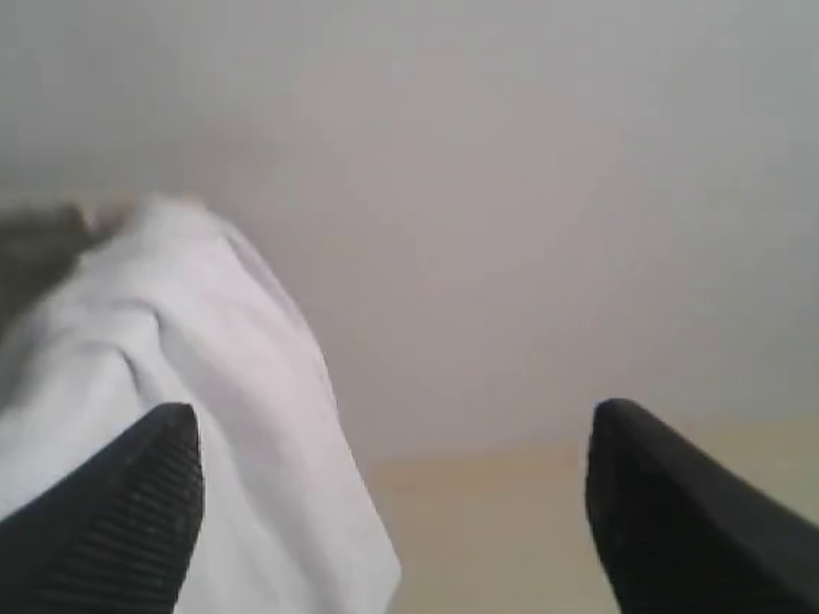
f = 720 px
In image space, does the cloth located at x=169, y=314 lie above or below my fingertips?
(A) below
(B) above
B
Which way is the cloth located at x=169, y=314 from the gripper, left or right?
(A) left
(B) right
A
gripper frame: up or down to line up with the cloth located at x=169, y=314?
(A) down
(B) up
A
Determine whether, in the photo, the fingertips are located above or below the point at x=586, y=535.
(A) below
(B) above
B
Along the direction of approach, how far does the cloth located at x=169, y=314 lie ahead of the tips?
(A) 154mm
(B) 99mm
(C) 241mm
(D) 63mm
A
